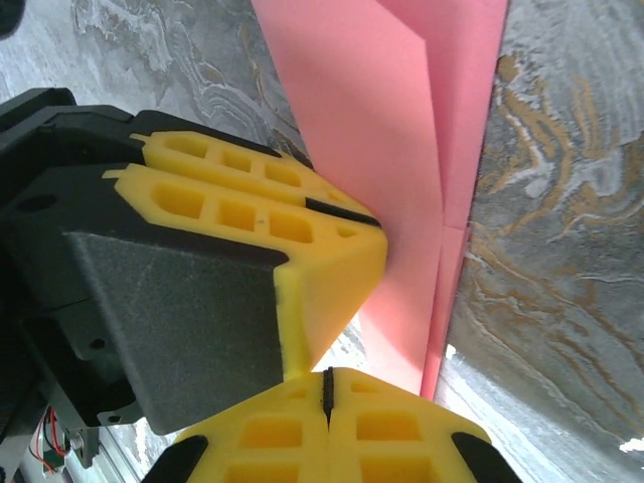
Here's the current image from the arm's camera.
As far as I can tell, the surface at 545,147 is 8.1 centimetres from the camera.
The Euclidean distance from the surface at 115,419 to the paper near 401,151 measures 9.8 centimetres.
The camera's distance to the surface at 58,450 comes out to 35.0 centimetres.
